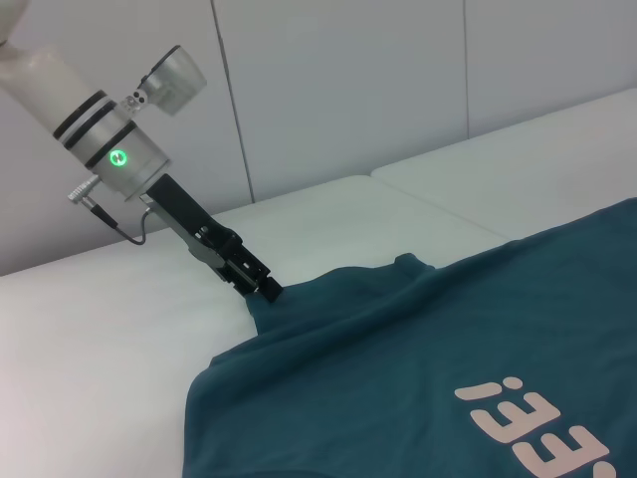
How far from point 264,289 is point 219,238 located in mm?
72

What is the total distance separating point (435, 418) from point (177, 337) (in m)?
0.26

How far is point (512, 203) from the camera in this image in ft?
2.43

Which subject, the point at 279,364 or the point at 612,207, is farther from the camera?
the point at 612,207

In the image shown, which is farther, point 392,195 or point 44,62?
point 392,195

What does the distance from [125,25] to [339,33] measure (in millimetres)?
285

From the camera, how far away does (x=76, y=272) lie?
73.4 cm

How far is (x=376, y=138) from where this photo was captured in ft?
3.07

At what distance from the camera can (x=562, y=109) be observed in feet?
3.49

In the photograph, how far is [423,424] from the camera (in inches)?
16.47

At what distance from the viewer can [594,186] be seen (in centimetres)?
75.1

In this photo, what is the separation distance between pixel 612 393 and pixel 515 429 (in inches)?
3.12

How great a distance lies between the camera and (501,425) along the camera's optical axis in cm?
40.8

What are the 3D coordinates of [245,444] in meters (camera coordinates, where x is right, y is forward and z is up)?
(-0.055, 0.423, -0.142)

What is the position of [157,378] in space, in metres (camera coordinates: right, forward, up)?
(-0.140, 0.511, -0.116)

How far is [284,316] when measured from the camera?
0.57 m

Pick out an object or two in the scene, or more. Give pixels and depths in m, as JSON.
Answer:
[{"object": "white wall", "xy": [349, 80], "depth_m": 0.879}]

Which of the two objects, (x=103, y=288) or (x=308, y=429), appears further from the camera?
(x=103, y=288)
